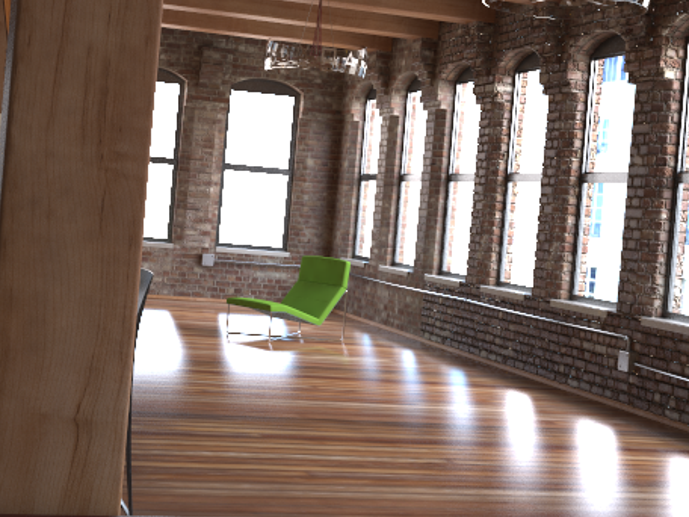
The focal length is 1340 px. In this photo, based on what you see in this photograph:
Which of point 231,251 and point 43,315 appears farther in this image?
point 231,251

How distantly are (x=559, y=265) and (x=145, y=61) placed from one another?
859 cm

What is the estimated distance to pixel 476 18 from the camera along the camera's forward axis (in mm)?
12360

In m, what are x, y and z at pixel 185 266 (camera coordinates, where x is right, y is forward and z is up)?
(-1.98, 16.59, -0.10)

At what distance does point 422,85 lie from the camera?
1405 cm

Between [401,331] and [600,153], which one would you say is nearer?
[600,153]

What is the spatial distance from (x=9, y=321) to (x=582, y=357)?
26.8 feet

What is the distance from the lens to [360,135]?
16600mm

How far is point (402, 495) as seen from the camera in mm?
6074

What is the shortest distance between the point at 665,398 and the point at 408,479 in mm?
3387

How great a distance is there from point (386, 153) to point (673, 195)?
6.03m

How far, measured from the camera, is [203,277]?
656 inches

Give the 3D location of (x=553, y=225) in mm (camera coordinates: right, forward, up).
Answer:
(1728, 11082, 270)

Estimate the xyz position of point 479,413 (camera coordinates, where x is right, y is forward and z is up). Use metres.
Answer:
(0.89, 8.91, -1.02)

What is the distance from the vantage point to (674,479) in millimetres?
7068

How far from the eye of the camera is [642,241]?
9685 millimetres

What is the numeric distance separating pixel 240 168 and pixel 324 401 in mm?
8385

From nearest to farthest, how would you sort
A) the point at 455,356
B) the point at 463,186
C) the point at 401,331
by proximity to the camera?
the point at 455,356 < the point at 463,186 < the point at 401,331

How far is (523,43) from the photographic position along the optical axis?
38.6ft

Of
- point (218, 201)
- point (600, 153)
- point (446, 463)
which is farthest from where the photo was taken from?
point (218, 201)

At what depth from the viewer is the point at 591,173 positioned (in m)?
10.9

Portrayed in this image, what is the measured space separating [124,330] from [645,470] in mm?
5063

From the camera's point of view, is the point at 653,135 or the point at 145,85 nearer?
the point at 145,85
